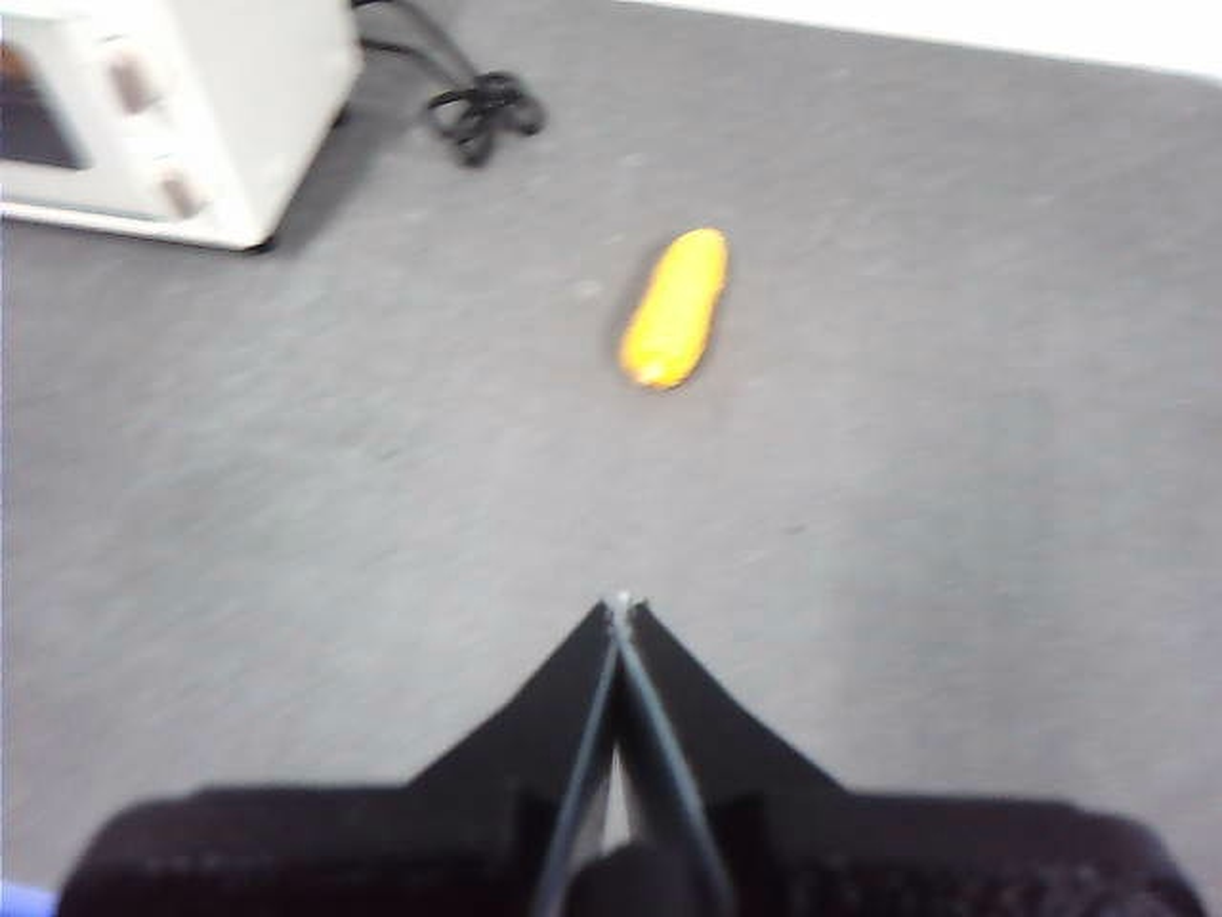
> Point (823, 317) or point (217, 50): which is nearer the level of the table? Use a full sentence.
Of point (823, 317) and point (217, 50), point (823, 317) is lower.
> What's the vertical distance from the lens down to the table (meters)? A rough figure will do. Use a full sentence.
The lens's height over the table is 0.44 m.
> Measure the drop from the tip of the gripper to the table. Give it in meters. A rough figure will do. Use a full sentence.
To bring its tips level with the table, the hand must descend 0.31 m.
